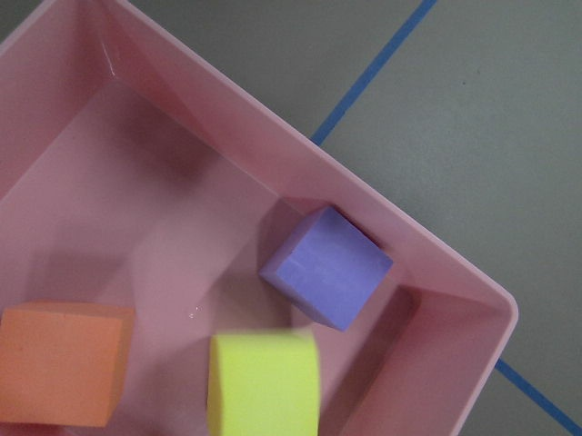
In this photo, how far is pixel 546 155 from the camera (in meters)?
0.42

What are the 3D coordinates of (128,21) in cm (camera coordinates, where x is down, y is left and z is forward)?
(-11.5, 9.4, 24.4)

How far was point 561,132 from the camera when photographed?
16.92 inches

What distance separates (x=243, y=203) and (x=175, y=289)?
0.276 feet

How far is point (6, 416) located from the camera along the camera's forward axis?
0.23 meters

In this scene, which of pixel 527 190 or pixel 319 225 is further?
pixel 527 190

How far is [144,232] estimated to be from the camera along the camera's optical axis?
1.047 feet

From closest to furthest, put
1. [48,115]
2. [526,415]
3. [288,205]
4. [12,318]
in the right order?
[12,318]
[48,115]
[288,205]
[526,415]

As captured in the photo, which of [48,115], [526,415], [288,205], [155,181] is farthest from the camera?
[526,415]

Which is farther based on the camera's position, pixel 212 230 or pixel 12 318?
pixel 212 230

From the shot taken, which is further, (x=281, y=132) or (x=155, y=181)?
(x=155, y=181)

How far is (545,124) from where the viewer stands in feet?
1.40

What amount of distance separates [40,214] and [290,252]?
18.2cm

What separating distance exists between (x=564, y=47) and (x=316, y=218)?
1.162ft

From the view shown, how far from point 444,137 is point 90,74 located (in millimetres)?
303

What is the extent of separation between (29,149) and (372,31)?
300 millimetres

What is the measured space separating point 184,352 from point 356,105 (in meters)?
0.25

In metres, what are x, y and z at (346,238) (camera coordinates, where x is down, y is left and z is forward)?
(0.013, -0.039, 0.296)

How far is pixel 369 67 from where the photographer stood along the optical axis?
38.4 cm

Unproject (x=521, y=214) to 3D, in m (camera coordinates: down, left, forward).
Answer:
(-0.005, -0.223, 0.409)

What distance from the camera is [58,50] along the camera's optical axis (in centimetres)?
25.1

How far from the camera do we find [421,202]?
384 millimetres

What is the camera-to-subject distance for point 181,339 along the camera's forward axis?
0.32 metres
